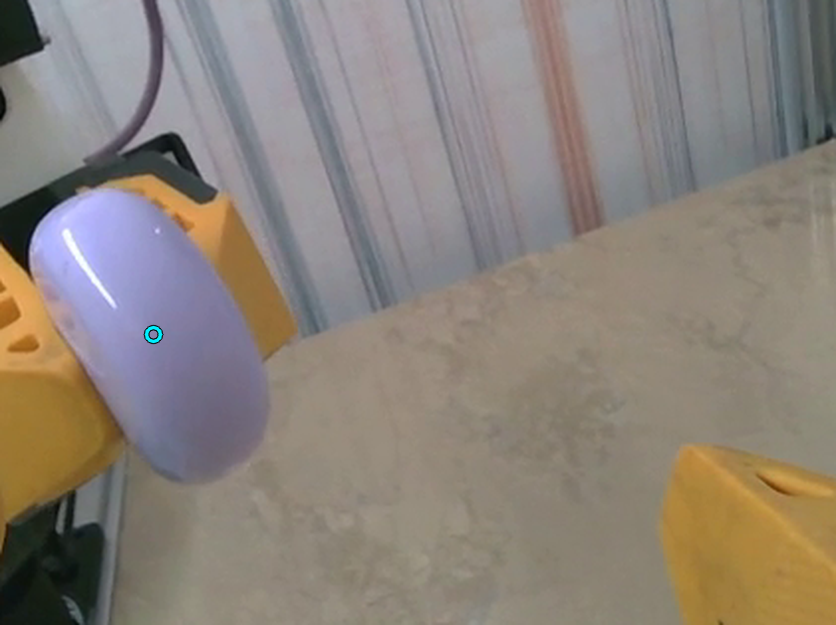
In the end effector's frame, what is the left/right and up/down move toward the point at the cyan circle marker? 25 millimetres to the left / 7 millimetres up.
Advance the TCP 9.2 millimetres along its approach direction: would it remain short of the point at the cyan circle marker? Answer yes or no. Yes.
